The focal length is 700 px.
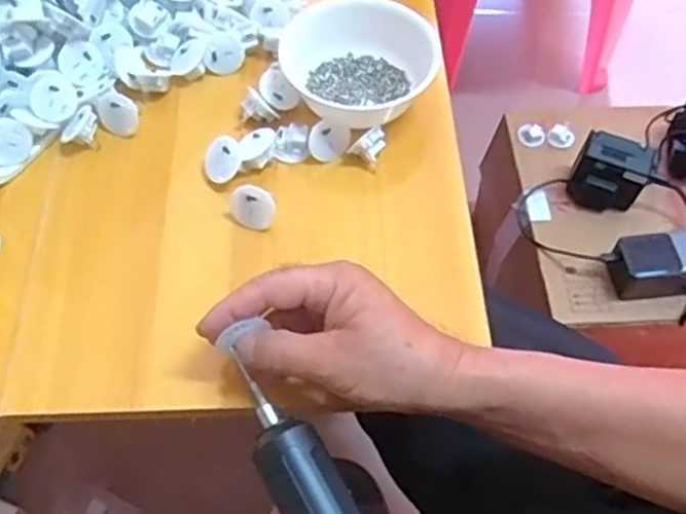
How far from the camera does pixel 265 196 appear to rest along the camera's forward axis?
47.5 centimetres

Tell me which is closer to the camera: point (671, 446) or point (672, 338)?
point (671, 446)

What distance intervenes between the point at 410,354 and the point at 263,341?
0.083 m

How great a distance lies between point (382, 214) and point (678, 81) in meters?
1.243

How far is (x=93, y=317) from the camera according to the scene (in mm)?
456

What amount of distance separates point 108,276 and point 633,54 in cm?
134.4

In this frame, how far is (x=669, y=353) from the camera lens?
778mm

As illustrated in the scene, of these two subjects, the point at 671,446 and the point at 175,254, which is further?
the point at 175,254

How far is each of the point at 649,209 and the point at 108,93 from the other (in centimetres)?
61.6

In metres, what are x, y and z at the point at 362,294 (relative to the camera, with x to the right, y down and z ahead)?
(0.010, 0.020, 0.378)

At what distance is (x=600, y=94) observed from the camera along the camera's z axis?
1264 mm

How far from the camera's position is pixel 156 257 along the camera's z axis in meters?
0.480

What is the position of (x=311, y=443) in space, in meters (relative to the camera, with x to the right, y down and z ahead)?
(-0.016, 0.096, 0.364)

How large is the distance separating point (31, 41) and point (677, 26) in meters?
1.280

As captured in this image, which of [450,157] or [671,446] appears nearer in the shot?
[671,446]

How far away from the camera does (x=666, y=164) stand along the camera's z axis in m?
0.857

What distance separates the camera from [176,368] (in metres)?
0.435

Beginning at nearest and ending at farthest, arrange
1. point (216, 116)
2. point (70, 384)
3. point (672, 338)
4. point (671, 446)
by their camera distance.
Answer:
point (671, 446) < point (70, 384) < point (216, 116) < point (672, 338)

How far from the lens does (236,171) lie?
0.498 meters

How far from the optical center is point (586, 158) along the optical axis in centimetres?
79.1

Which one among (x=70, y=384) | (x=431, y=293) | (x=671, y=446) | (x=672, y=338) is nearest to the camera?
(x=671, y=446)

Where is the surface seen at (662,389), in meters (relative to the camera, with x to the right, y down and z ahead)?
(0.168, 0.069, 0.370)

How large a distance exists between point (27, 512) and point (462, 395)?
0.680 m
